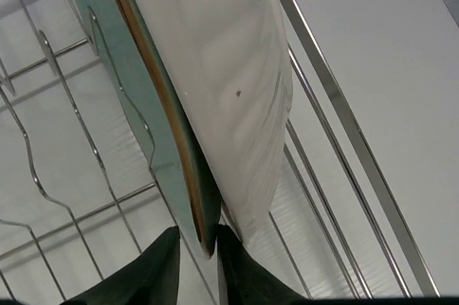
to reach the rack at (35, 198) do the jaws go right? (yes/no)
no

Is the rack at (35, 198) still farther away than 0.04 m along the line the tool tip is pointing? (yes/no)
yes

